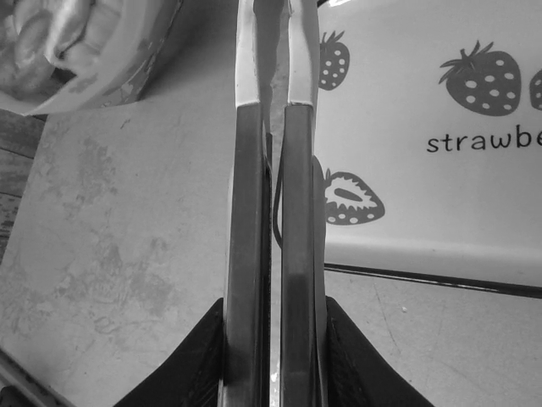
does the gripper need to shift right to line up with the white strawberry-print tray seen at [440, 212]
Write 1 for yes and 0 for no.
1
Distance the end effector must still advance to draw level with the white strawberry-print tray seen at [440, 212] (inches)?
Along the gripper's pointing direction, the white strawberry-print tray seen at [440, 212] lies ahead of the fingertips by 5.5 inches.
